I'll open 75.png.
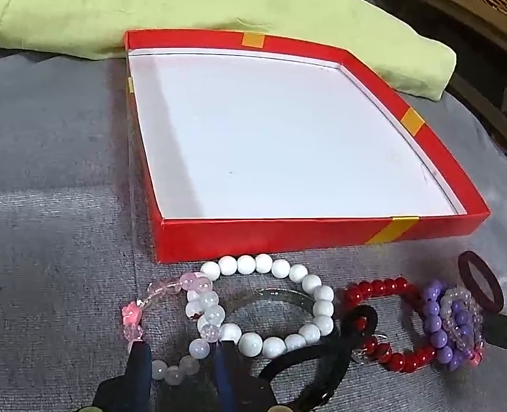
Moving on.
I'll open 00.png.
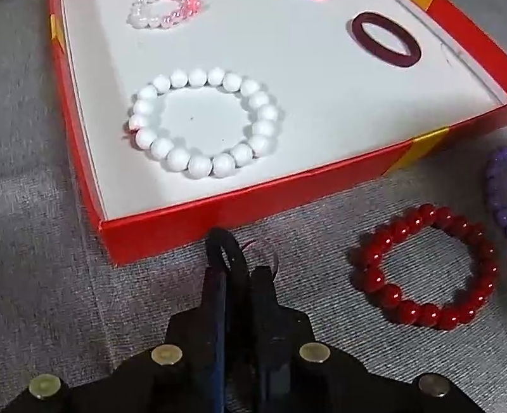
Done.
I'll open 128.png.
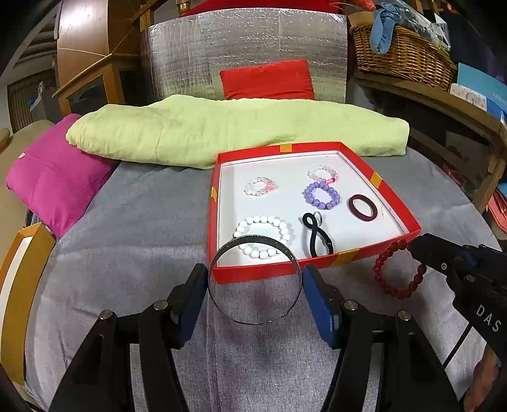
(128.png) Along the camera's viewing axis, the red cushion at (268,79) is 70 cm out.
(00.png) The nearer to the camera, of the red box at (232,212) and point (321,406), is point (321,406).
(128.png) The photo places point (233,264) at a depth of 21 cm.
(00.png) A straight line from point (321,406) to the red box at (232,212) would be 8 cm long.
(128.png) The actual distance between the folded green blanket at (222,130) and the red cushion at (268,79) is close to 55 cm.
